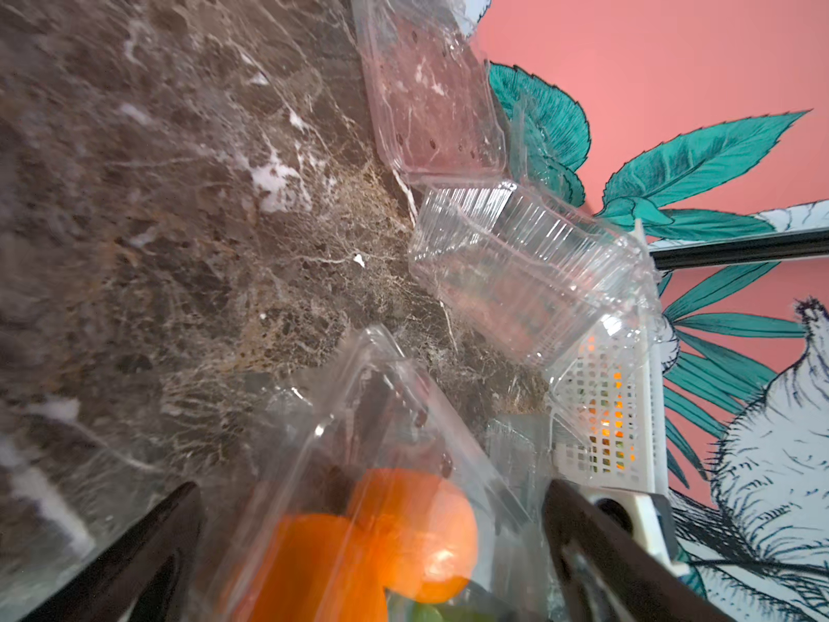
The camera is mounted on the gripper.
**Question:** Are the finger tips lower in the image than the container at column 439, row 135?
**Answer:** yes

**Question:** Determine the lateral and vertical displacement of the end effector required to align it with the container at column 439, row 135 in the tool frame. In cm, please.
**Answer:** 6 centimetres to the right / 7 centimetres up

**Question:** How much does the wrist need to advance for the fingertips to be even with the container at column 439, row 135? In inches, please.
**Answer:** 10 inches

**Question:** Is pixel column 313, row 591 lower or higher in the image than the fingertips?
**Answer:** lower

